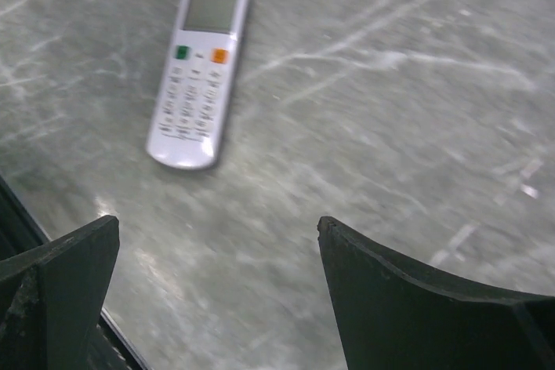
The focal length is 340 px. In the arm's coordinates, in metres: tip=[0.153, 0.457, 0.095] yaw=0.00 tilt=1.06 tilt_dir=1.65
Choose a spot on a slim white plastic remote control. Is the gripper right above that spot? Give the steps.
Slim white plastic remote control: at (203, 52)
Where the gripper would land: (239, 230)
Error right in the image ≈ -0.020 m
Error up in the image ≈ 0.117 m
Image right, in the arm's axes = (cos(yaw), sin(yaw)) = (cos(0.00), sin(0.00)) = (1.000, 0.000)
Image up, in the arm's axes = (-sin(yaw), cos(yaw)) = (0.000, 1.000)
Move = error right × image right + error up × image up = -0.020 × (1.000, 0.000) + 0.117 × (0.000, 1.000) = (-0.020, 0.117) m
New position = tip + move = (0.153, 0.457) + (-0.020, 0.117) = (0.133, 0.574) m
Length of the move = √((-0.020)² + 0.117²) = 0.119 m
Lined up (within 0.02 m)? 0.119 ≥ 0.02, so no
